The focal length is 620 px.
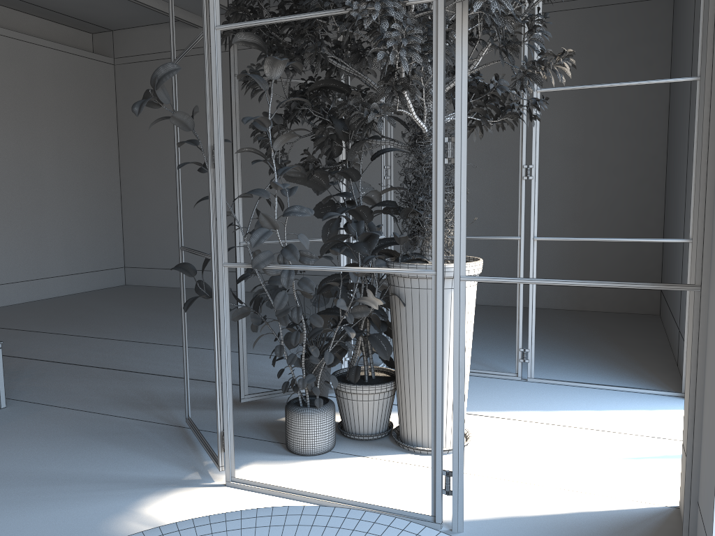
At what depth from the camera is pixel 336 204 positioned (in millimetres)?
4377

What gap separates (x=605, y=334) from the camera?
21.5 feet

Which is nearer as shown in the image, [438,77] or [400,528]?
[400,528]

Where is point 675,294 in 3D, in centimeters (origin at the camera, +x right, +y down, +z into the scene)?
(295, 24, 574)

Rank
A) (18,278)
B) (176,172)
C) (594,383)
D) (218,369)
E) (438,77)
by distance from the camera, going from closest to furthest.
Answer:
(438,77)
(218,369)
(176,172)
(594,383)
(18,278)

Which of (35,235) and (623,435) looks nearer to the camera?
(623,435)

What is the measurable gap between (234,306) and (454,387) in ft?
20.6

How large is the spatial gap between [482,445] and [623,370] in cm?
215

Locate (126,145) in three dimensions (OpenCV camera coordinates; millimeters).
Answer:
(-3954, -2093, 10577)

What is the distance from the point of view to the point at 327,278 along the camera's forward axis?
12.1ft

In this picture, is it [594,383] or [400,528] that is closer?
[400,528]

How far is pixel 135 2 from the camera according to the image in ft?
27.9

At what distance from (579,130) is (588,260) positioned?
1639mm

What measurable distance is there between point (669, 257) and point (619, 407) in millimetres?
2854

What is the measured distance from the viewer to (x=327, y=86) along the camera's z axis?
3.82m

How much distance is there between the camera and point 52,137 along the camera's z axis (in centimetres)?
941

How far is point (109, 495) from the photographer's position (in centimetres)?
307

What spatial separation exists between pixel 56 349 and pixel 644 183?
6.88 meters

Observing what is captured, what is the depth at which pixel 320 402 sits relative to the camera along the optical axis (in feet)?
11.5

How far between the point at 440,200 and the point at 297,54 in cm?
190

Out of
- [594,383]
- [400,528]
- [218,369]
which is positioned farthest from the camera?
[594,383]

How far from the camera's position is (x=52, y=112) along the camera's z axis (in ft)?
30.8

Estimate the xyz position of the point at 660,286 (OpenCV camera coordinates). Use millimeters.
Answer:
(1118, 68, 2287)
